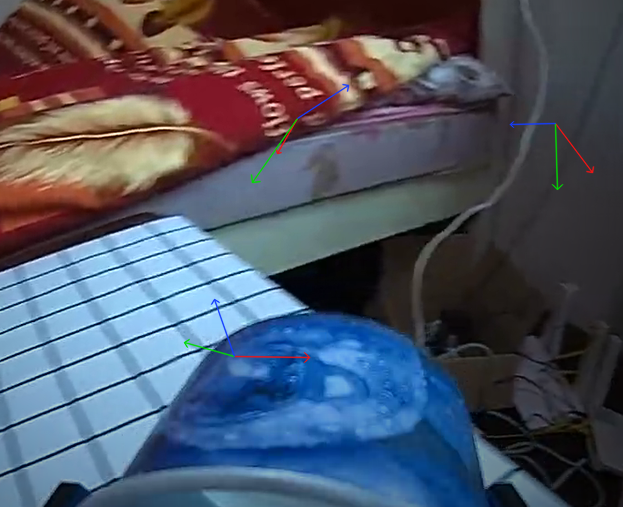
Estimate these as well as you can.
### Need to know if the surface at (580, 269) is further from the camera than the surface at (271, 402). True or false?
True

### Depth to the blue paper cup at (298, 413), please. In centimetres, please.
8.1

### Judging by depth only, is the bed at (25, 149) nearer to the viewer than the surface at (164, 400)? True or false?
False

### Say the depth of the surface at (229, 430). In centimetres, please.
7.8

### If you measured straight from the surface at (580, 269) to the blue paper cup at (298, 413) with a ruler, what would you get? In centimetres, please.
105.6

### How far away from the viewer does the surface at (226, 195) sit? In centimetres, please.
70.3

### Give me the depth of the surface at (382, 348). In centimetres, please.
10.0

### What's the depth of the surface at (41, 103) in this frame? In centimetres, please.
74.9

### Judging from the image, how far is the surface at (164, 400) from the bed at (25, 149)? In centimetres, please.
39.1

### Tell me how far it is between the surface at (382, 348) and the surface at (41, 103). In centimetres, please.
81.0

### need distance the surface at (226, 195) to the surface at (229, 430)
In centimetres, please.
64.0

